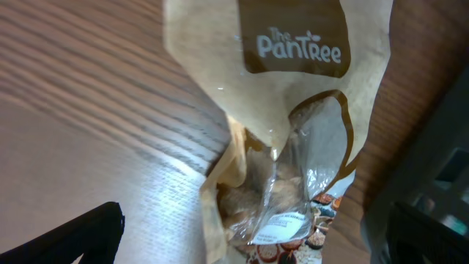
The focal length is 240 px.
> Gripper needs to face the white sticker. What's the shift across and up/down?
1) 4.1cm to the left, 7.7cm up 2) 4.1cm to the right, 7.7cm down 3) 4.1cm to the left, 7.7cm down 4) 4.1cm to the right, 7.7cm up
2
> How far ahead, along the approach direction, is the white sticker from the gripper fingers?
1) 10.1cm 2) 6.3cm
2
